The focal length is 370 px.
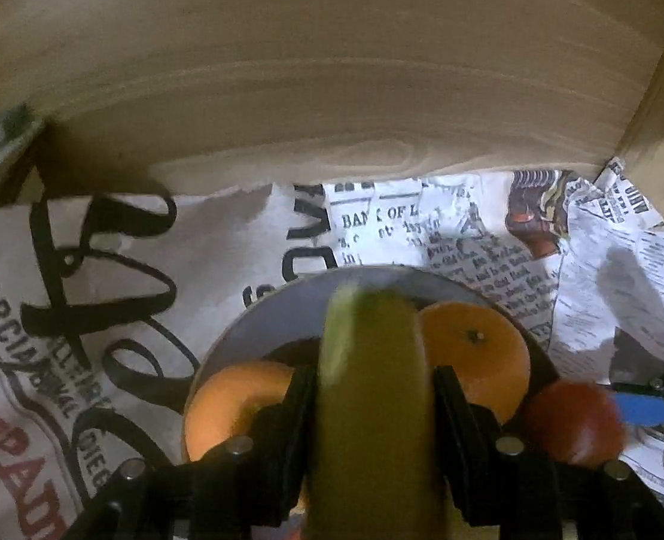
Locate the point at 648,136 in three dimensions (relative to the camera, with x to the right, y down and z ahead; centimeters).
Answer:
(31.6, -14.2, 25.2)

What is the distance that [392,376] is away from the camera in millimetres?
92

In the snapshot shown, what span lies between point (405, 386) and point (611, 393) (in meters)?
0.106

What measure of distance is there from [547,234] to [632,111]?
0.180 m

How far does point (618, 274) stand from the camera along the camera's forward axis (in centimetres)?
26.4

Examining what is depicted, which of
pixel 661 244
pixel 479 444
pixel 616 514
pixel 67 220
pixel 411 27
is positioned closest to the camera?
pixel 616 514

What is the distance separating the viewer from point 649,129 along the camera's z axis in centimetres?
24.8

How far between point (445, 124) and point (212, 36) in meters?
0.166

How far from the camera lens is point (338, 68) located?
189 millimetres

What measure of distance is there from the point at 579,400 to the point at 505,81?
0.720 feet

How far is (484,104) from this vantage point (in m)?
0.232

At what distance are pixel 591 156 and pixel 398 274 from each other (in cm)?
27.6

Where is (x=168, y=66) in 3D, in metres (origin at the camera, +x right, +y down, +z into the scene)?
(-0.088, -0.105, 0.158)

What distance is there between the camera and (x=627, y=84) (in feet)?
0.762

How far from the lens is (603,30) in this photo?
0.188 m

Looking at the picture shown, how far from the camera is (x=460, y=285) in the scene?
0.207m

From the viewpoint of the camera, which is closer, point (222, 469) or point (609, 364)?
point (222, 469)

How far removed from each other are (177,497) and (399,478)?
0.166 feet

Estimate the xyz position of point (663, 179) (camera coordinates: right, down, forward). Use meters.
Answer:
(0.325, -0.096, 0.248)

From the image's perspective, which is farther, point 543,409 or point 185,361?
point 185,361

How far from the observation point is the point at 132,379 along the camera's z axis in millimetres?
168

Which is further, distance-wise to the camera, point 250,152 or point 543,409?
point 250,152

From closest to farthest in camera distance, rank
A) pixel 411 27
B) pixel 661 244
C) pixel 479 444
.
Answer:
pixel 479 444 → pixel 411 27 → pixel 661 244
